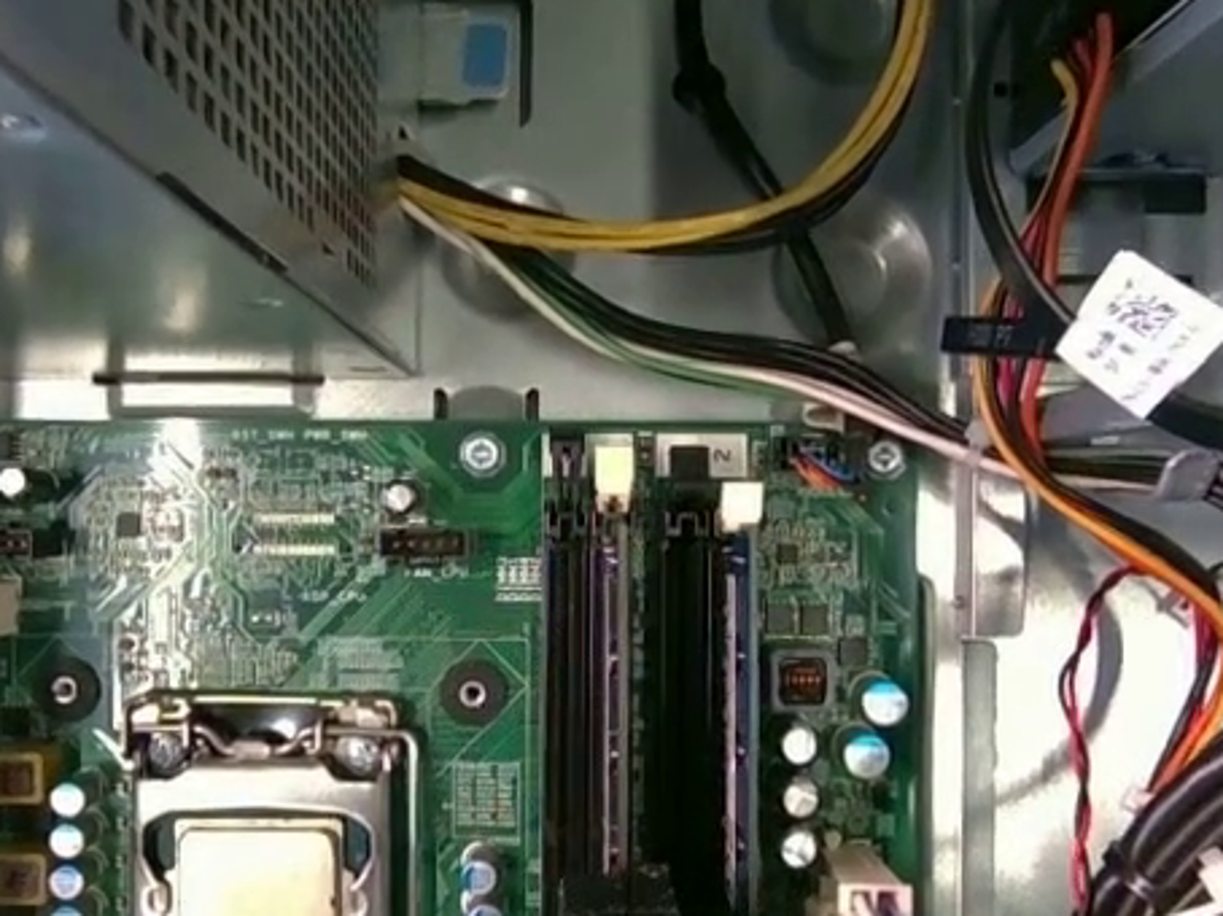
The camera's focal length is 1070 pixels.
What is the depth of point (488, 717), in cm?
19.2
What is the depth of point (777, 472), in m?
0.19
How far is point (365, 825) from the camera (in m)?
0.19
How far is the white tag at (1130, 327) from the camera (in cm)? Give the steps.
Physical size: about 1.3 cm
Edges: (1087, 297), (1195, 373)
Size in pixels = sqrt((1195 - 1087)^2 + (373 - 297)^2) = 132 px
Distance from the camera = focal length * physical size / size in pixels = 1070 * 1.3 / 132 = 10.5 cm
